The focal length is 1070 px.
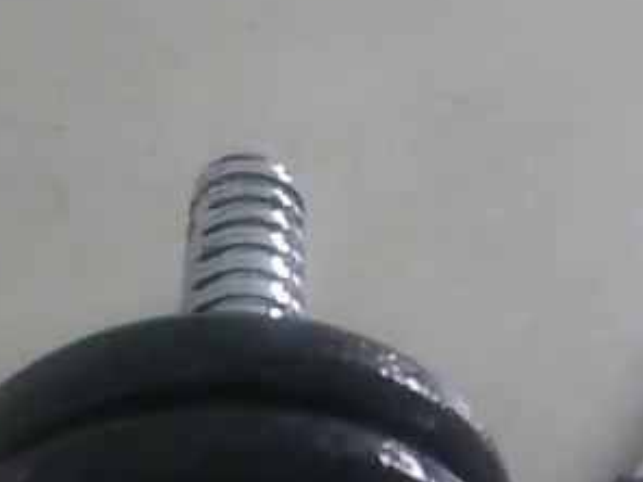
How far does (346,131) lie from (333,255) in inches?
2.00

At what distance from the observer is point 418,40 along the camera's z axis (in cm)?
35.7

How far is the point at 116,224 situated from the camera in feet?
0.903

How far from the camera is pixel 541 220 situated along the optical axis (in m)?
0.309

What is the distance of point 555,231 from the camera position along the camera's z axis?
0.306 meters

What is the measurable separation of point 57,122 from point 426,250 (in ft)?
0.348

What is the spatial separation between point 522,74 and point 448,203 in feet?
0.237

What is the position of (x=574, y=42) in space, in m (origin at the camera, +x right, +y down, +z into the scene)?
(0.088, -0.069, 0.375)

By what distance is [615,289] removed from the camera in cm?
29.5

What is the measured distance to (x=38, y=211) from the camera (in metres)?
0.272

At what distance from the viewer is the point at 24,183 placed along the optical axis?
0.277 metres

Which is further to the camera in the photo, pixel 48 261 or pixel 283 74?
pixel 283 74

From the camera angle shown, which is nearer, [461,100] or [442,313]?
[442,313]

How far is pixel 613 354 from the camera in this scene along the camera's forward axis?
0.279 metres

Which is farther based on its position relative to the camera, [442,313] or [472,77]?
[472,77]

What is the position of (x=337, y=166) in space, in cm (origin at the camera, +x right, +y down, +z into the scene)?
(0.5, -2.1, 30.6)

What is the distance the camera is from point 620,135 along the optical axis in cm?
34.3

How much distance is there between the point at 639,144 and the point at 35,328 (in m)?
0.198

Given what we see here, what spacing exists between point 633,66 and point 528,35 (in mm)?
38

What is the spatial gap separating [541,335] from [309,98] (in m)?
0.102

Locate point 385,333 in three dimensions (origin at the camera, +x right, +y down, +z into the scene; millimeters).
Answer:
(16, 23, 267)
